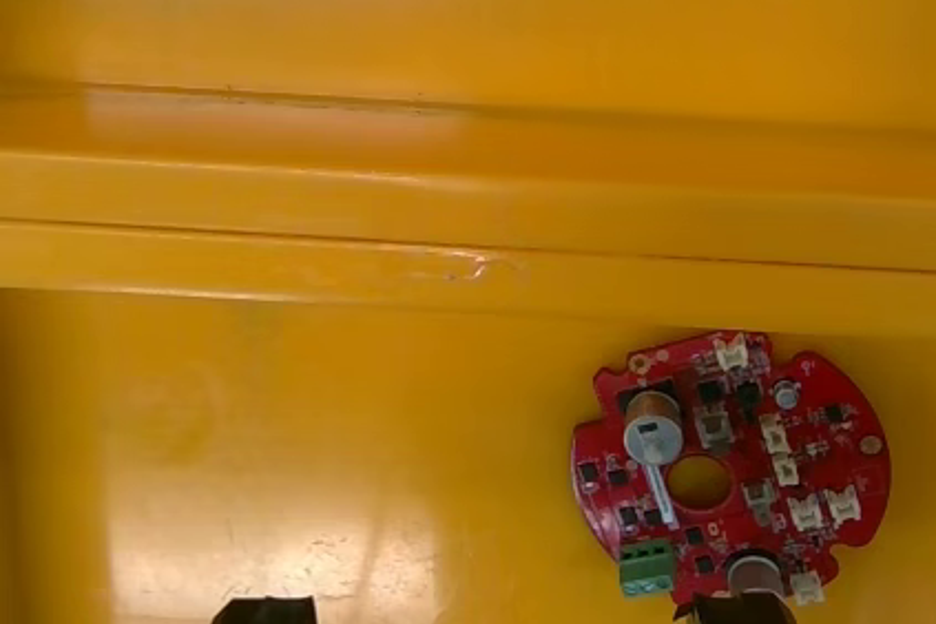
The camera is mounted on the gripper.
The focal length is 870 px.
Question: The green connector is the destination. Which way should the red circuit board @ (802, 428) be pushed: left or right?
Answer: left

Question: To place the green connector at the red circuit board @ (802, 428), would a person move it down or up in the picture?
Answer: up

